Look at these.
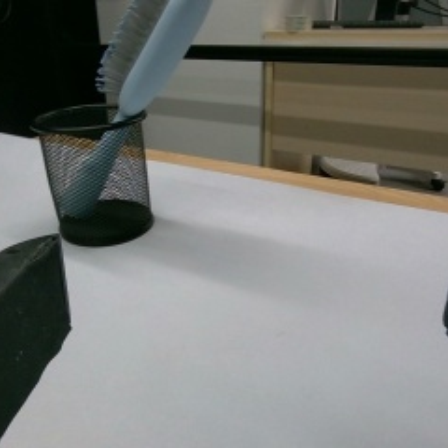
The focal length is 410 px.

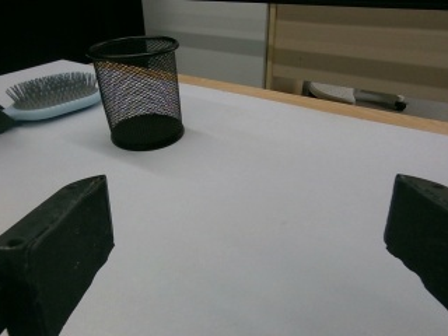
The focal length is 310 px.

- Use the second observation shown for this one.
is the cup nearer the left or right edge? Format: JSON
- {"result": "left"}
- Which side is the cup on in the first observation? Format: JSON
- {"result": "left"}
